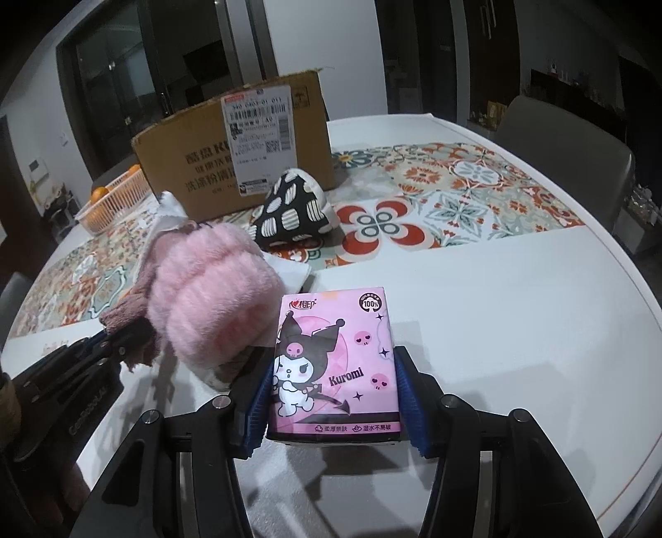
### Ranking the pink tissue pack and the cardboard box at (185, 157) by distance from the camera, which comes out farther? Answer in a sentence.
That's the cardboard box.

### Quick check: width of the pink tissue pack? A rough figure will do. Tell me briefly.
roughly 5 cm

### Looking at this photo, what's the depth of the dusty-pink fuzzy cloth at (217, 294)? A rough figure will do. Answer in a sentence.
I'd say 11 cm.

